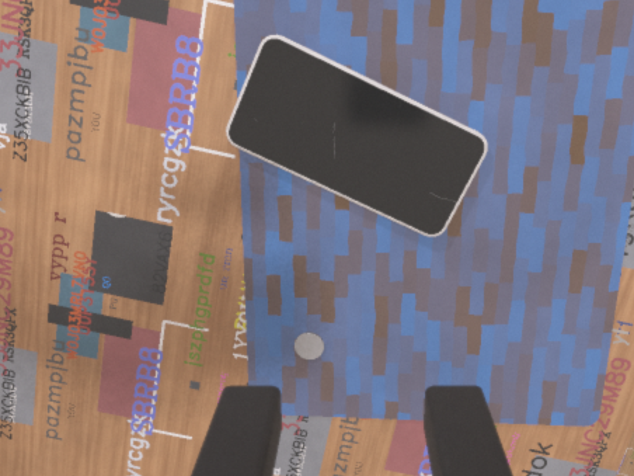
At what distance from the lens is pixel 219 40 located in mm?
374

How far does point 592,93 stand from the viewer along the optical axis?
35.6cm

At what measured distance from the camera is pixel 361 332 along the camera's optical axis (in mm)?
421

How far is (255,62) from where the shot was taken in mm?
365

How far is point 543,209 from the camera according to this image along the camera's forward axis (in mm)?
381

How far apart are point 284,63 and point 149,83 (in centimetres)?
8.7

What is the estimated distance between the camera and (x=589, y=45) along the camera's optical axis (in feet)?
1.141

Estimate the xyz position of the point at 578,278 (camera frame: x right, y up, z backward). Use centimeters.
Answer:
(17.2, -2.7, -39.2)

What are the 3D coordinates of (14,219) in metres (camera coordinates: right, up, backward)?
(-0.198, 0.012, -0.426)

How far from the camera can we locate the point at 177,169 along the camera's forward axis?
402 millimetres

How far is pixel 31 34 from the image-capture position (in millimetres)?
386
